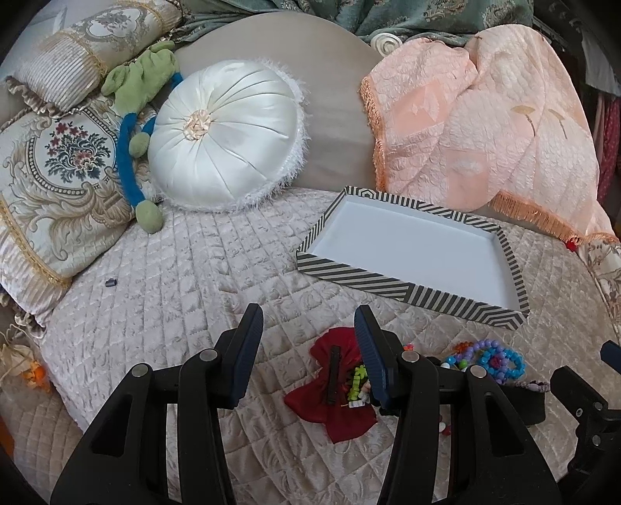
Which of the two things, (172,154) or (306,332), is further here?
(172,154)

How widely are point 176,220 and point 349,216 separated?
1.174 ft

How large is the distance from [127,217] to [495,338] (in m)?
0.69

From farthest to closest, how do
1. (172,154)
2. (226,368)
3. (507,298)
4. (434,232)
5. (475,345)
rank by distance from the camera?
(172,154)
(434,232)
(507,298)
(475,345)
(226,368)

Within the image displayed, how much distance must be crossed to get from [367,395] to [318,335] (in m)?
0.09

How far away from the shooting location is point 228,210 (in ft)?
1.49

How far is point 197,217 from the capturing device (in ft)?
1.50

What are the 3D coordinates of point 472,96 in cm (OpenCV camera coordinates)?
(39.8, -38.0, 37.6)

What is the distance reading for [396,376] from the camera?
6.9 cm

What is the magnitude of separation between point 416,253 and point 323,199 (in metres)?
0.24

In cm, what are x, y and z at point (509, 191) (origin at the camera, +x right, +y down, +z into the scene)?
(46.2, -14.4, 38.8)

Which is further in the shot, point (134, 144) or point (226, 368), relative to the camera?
point (134, 144)

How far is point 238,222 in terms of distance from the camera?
0.43 m

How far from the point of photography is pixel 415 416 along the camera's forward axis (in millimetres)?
49

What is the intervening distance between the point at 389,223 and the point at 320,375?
12.03 inches

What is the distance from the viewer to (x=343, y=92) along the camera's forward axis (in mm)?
454

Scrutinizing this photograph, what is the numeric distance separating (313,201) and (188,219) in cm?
26.7

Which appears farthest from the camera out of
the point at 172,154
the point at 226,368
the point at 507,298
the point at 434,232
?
the point at 172,154

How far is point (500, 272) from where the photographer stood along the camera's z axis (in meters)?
0.30

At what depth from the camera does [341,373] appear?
0.19 metres

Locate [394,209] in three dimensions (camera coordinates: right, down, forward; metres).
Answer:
(0.171, -0.089, 0.444)

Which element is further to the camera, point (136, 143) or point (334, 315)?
point (136, 143)

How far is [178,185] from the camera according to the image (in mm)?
433
